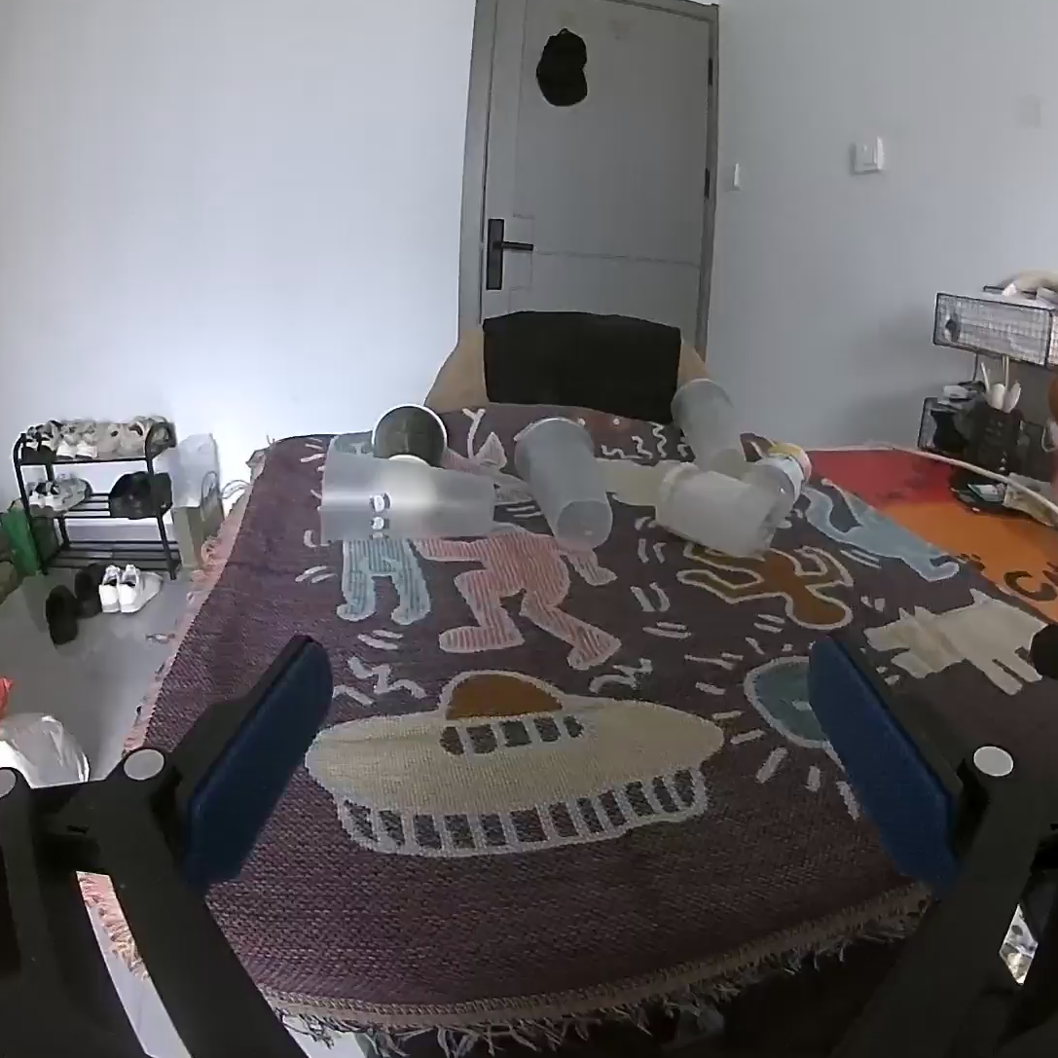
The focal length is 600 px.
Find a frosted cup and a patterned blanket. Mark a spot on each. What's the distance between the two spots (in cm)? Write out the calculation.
Frosted cup: at (554, 451), depth ≈ 59.8 cm
Patterned blanket: at (569, 793), depth ≈ 27.3 cm
Offset in the image plane ≈ 18.4 cm
Depth offset = 59.8 - 27.3 = 32.5 cm
Distance = √(offset in the image plane² + depth offset²) = √(18.4² + 32.5²) = 37.3 cm
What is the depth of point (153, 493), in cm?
159.5
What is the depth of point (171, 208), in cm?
153.6
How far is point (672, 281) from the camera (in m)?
2.05
